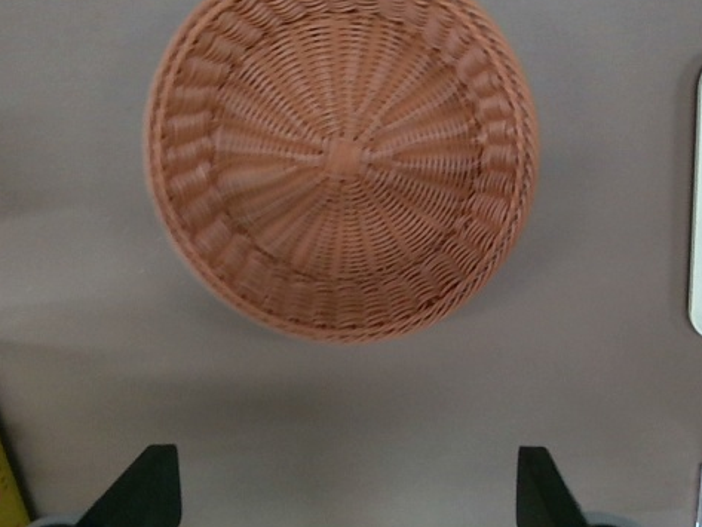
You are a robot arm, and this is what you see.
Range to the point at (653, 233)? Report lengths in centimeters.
49.4 centimeters
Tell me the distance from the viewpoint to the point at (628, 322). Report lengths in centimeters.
52.2 centimeters
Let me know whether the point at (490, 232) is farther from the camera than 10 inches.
yes
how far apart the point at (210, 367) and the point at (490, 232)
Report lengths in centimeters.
29.3 centimeters
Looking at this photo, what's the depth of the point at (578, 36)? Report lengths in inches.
17.6 inches
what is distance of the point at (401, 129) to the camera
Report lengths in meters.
0.464 meters
